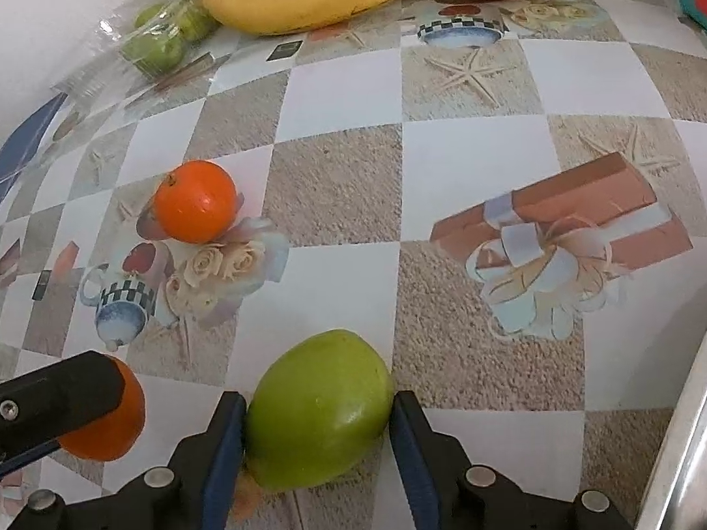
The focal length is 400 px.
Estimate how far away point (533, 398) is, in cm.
11.1
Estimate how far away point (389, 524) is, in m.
0.11
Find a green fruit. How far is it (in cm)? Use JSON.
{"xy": [320, 422], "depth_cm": 10.3}
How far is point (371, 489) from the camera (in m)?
0.12
